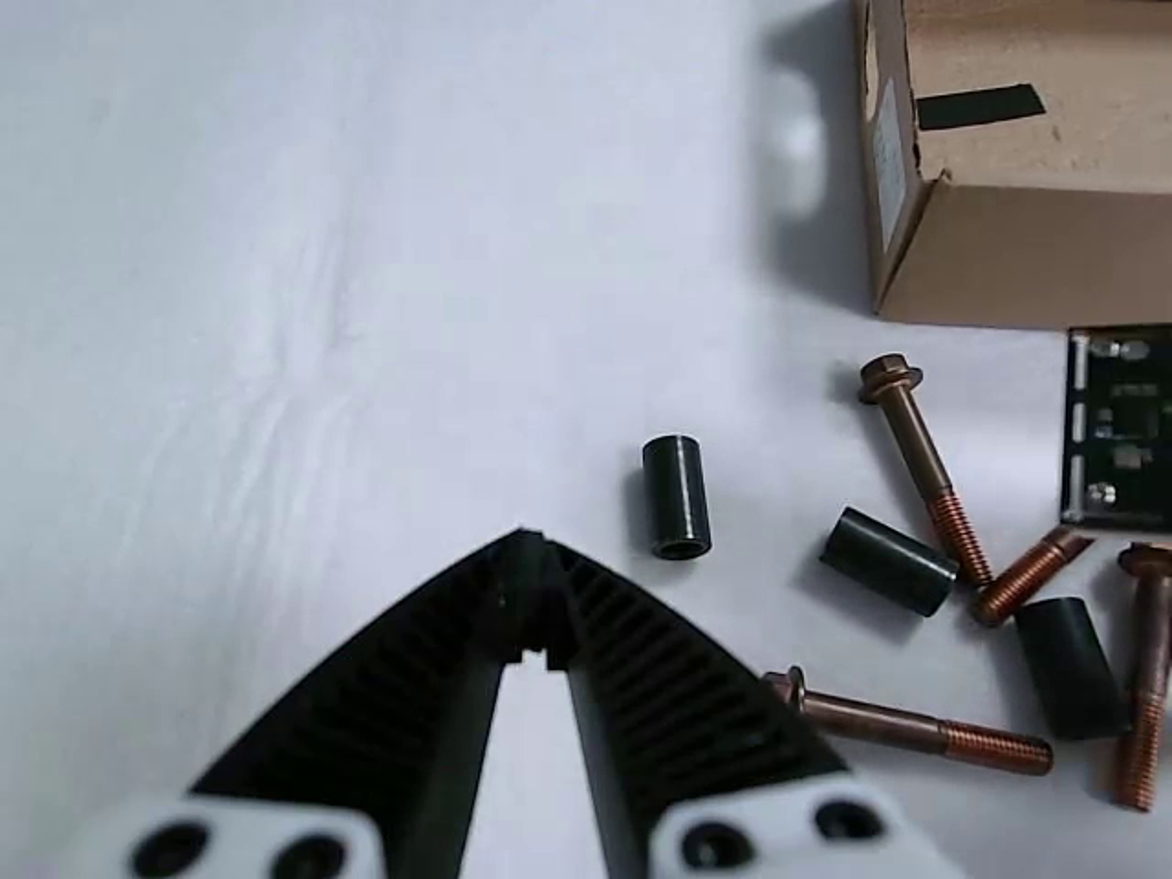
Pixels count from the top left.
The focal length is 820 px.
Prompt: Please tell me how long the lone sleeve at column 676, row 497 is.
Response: 39mm

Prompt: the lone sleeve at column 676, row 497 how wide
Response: 17mm

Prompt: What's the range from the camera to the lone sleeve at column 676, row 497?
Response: 247mm

